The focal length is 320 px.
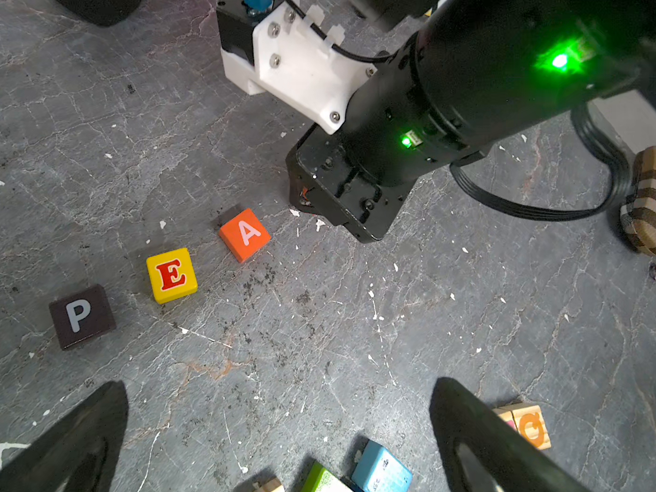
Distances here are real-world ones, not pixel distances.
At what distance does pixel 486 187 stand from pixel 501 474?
1.141 ft

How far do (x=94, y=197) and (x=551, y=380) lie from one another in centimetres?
42.7

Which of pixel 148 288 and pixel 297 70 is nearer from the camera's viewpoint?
pixel 297 70

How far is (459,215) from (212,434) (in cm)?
29.5

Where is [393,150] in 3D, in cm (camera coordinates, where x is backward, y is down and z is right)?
(-15.6, -4.3, 3.0)

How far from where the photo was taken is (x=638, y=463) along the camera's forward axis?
0.35m

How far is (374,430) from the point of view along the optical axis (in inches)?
10.07

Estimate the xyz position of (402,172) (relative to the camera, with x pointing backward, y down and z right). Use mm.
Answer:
(-168, -36, 37)

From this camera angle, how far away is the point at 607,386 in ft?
1.19

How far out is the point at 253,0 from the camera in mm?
158

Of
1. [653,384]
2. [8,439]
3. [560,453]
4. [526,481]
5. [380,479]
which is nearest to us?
[526,481]

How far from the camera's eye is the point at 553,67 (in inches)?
3.98

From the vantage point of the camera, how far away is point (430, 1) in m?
0.11

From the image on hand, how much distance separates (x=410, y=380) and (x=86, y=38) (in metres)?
0.40

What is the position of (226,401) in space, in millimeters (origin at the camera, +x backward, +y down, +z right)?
(-218, 101, -72)

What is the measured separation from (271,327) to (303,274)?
49 millimetres

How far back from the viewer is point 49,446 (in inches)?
2.42

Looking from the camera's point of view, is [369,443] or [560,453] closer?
[369,443]

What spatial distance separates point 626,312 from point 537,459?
435mm

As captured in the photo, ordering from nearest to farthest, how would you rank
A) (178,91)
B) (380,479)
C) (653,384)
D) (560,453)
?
(380,479) < (178,91) < (560,453) < (653,384)

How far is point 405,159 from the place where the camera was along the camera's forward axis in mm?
157

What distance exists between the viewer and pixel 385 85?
5.61 inches

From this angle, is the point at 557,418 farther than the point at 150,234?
Yes
